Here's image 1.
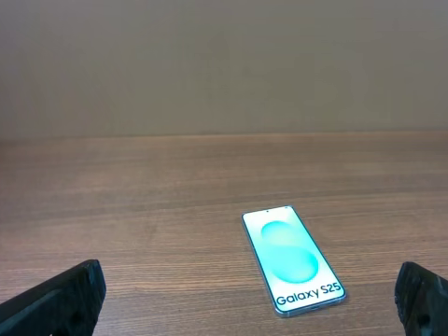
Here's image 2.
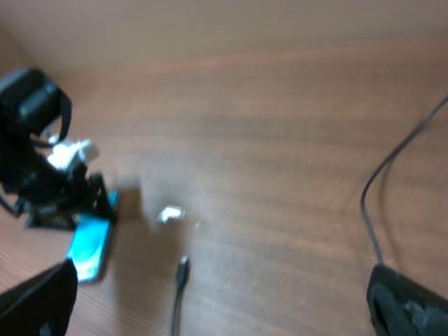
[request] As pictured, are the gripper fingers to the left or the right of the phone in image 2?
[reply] right
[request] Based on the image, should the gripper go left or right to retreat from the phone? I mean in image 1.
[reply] left
